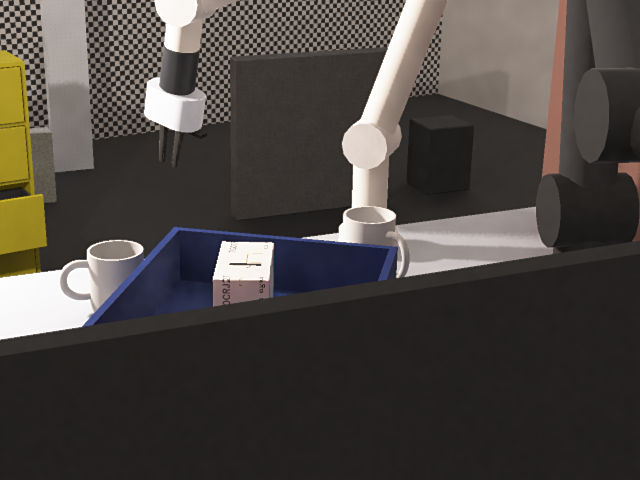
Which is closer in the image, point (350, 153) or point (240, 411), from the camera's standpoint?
point (240, 411)

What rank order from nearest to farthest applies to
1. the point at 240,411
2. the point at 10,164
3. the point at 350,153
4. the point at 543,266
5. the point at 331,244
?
the point at 240,411, the point at 543,266, the point at 331,244, the point at 350,153, the point at 10,164

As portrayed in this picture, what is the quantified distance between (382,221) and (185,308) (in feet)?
0.958

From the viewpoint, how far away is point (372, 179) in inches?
59.38

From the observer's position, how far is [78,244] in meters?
3.579

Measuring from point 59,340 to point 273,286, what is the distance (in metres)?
0.823

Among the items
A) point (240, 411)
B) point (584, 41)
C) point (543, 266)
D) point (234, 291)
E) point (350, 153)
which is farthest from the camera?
point (350, 153)

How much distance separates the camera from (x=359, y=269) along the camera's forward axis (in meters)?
1.386

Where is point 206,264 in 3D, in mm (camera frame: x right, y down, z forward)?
(-151, 33, 1426)

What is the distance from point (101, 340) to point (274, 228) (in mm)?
3190

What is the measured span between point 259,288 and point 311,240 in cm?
15.5

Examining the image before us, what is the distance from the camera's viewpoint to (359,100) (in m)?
3.857

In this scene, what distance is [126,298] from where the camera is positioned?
1.238 m

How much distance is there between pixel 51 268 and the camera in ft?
11.091

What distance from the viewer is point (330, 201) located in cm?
395.1

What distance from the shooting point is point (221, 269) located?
128.3cm

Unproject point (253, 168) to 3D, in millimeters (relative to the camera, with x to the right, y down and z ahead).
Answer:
(-235, -253, 3780)

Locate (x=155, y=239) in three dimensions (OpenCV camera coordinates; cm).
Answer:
(-55.9, -0.2, 363.7)

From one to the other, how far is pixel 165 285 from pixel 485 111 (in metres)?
4.226

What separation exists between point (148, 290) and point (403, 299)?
71.8cm

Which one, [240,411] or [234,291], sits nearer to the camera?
[240,411]

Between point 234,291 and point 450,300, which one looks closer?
point 450,300

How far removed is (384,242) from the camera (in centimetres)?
139.8
